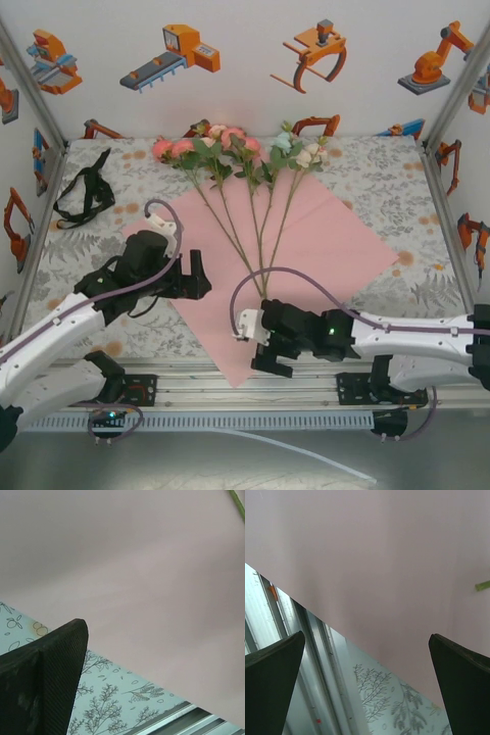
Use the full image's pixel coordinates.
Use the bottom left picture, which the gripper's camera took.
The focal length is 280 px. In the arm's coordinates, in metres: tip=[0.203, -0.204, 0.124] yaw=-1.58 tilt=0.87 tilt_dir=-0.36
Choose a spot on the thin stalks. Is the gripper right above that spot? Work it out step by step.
Thin stalks: at (232, 491)
Going straight down, the gripper lands at: (119, 603)
Error right in the picture ≈ 0.114 m
Error up in the picture ≈ 0.110 m
Picture right, in the arm's axes = (cos(yaw), sin(yaw)) = (cos(-1.58), sin(-1.58)) = (-0.009, -1.000)
Picture up, in the arm's axes = (-sin(yaw), cos(yaw)) = (1.000, -0.009)
Move = error right * picture right + error up * picture up = 0.114 * (-0.009, -1.000) + 0.110 * (1.000, -0.009) = (0.109, -0.115) m
Target = tip + move = (0.203, -0.204) + (0.109, -0.115) = (0.312, -0.319) m
Length of the move = sqrt(0.109^2 + (-0.115)^2) = 0.158 m
Lined up (within 0.02 m)? 0.158 >= 0.02, so no
